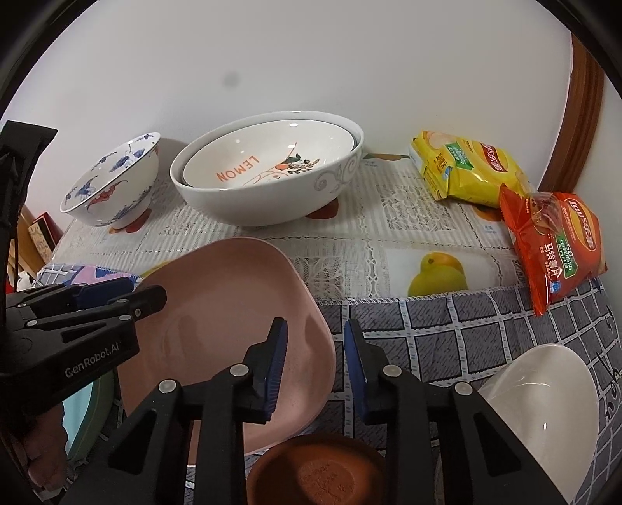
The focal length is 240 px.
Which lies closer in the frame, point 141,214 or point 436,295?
point 436,295

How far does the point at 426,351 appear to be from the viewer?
139 mm

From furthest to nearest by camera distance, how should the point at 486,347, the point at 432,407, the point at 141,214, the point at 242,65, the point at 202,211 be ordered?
the point at 141,214 → the point at 242,65 → the point at 202,211 → the point at 486,347 → the point at 432,407

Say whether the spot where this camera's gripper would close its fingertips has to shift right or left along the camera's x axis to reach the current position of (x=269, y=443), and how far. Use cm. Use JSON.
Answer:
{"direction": "left", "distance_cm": 2.3}

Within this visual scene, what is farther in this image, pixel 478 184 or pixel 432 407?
pixel 478 184

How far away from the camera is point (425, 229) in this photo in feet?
0.704

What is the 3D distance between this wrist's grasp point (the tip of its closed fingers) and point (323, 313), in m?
0.033

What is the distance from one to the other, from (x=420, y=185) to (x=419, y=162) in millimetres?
30

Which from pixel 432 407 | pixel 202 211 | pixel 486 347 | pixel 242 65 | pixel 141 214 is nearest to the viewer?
pixel 432 407

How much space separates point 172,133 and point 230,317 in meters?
0.320

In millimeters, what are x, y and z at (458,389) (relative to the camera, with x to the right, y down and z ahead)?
(47, 42, 61)

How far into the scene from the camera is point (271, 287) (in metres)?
0.156

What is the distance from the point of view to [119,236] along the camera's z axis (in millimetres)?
237

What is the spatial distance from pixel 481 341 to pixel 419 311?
0.182 ft

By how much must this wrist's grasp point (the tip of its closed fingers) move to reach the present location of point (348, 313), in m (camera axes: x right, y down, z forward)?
(0.021, -0.003, 0.032)

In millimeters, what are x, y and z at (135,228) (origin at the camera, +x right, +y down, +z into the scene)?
(-237, -48, 246)

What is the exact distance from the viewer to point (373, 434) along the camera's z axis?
111 millimetres

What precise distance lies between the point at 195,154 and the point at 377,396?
282mm

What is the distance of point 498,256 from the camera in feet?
0.604

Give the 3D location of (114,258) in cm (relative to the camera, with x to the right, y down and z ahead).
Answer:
(-24.0, -0.7, 21.1)

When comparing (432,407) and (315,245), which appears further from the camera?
(315,245)

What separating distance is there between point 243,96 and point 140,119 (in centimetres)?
18.2

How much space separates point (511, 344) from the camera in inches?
5.18

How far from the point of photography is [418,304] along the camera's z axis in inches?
6.35

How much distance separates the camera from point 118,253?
0.217 metres

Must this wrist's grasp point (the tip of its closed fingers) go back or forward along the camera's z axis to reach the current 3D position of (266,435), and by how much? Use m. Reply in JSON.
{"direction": "back", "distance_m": 0.034}

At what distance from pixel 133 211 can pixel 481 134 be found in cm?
53.2
